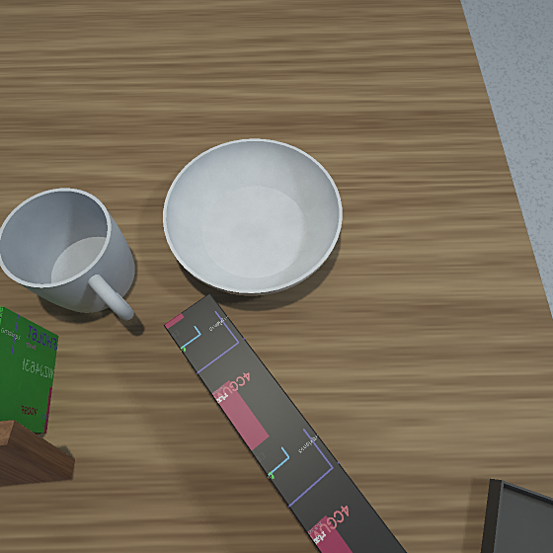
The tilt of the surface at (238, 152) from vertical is 21 degrees.
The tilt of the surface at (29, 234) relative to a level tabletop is 88 degrees.
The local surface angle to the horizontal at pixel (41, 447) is 90 degrees.
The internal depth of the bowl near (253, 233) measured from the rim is 1.3 inches.
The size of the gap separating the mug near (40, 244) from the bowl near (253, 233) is 1.2 inches.
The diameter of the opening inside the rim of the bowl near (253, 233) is 5.6 inches.
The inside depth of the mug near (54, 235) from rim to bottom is 2.5 inches.
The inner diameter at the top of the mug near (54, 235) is 3.0 inches.
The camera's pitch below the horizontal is 67 degrees.
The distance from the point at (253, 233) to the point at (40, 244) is 6.9 inches.
